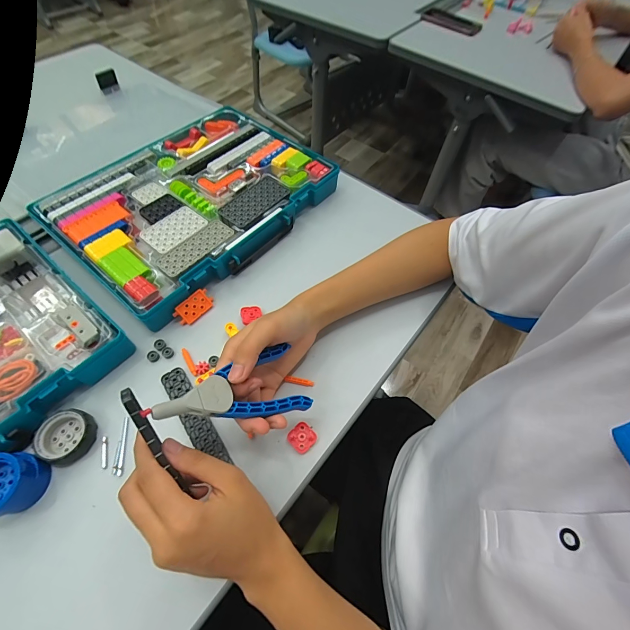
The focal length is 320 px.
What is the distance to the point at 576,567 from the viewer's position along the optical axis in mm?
180

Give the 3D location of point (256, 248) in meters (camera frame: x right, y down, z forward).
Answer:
(-0.080, -0.090, 0.436)

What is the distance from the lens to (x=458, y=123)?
91.0 cm

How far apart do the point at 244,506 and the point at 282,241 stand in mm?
339

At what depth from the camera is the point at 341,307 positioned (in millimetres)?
364

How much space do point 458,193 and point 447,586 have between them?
1163 mm

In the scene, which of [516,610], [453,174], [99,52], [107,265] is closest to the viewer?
[516,610]

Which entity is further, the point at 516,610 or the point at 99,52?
the point at 99,52

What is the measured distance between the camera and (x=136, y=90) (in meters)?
0.63

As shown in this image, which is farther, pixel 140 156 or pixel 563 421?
pixel 140 156

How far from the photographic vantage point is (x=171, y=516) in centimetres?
21.4

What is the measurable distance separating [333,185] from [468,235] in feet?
0.76

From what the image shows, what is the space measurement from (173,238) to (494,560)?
0.45 m

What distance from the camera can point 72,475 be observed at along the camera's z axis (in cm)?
30.6

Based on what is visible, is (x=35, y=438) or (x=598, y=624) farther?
(x=35, y=438)

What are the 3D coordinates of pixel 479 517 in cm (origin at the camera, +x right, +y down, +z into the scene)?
(12.6, 15.6, 24.5)

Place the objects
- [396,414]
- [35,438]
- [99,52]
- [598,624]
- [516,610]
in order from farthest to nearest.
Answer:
[99,52], [396,414], [35,438], [516,610], [598,624]

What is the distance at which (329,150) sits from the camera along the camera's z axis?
157.3 cm

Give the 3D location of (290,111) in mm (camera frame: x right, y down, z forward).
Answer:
(-133, -1103, 1727)

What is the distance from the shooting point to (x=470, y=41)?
0.97 meters

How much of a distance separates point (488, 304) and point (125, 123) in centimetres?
73.9

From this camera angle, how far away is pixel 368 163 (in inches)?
66.03

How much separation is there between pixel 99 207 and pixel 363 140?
5.035 ft
